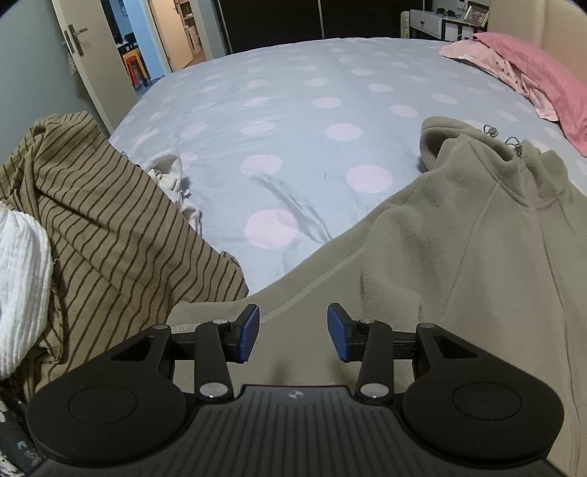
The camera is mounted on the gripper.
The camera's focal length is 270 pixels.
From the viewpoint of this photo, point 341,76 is 68.4 cm away.
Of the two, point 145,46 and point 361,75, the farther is point 145,46.
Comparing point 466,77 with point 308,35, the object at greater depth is point 308,35.
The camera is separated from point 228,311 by 25.1 cm.
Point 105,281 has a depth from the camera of 18.6 cm.
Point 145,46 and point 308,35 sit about 196.4 cm from each other.
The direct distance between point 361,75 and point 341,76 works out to 6.4 cm.
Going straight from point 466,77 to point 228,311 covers 100.7 cm.
